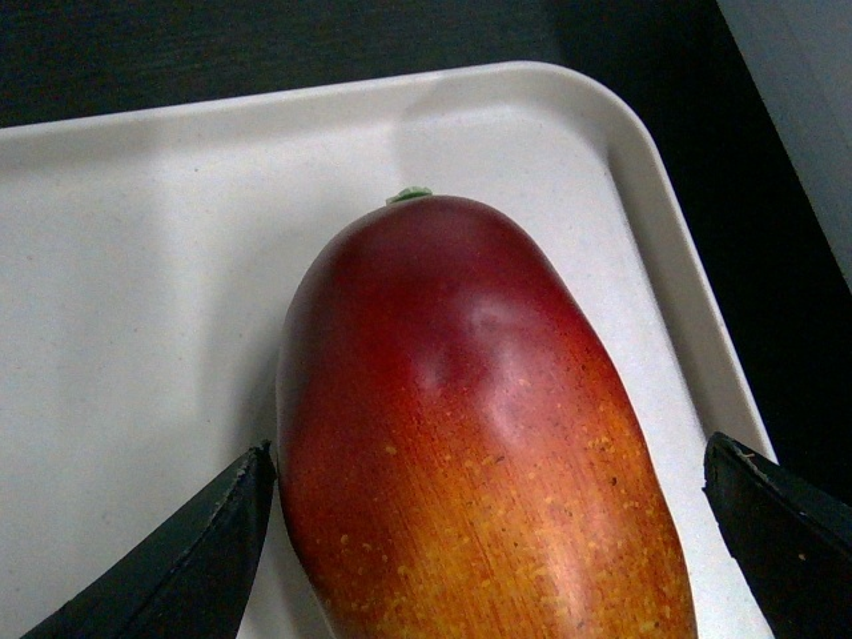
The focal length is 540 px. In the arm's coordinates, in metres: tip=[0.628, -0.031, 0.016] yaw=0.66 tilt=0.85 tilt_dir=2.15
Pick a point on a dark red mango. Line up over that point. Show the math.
Dark red mango: at (471, 493)
Going straight down, the gripper lands at: (485, 451)
Gap right in the picture ≈ -0.008 m
Gap up in the picture ≈ -0.008 m
Picture right, in the arm's axes = (cos(yaw), sin(yaw)) = (cos(0.66), sin(0.66)) = (0.790, 0.613)
Picture up, in the arm's axes = (-sin(yaw), cos(yaw)) = (-0.613, 0.790)
Move = gap right · picture right + gap up · picture up = -0.008 · (0.790, 0.613) + (-0.008) · (-0.613, 0.790) = (-0.001, -0.011) m
Target = tip + move = (0.628, -0.031) + (-0.001, -0.011) = (0.627, -0.042) m
Distance to move = √((-0.001)² + (-0.011)²) = 0.011 m
Already lined up (within 0.02 m)? 0.011 < 0.02, so yes
